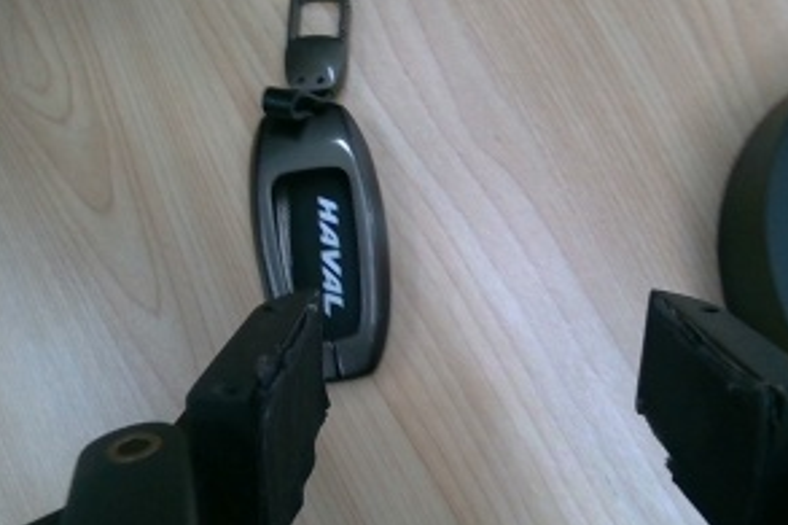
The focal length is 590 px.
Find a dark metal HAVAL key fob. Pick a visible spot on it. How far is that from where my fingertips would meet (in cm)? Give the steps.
Where the fingertips would meet: pixel (478, 332), depth ≈ 11.2 cm
Dark metal HAVAL key fob: pixel (316, 197), depth ≈ 18.3 cm
Forward = object depth - fingertip depth = 18.3 - 11.2 = 7.1 cm
Right of the fingertips ≈ -4.5 cm
Down from the fingertips ≈ -3.8 cm
Total distance = sqrt(forward^2 + right^2 + down^2) = sqrt(7.1^2 + (-4.5)^2 + (-3.8)^2) = 9.2 cm
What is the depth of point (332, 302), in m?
0.182
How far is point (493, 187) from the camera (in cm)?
20.1
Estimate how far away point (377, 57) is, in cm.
20.7
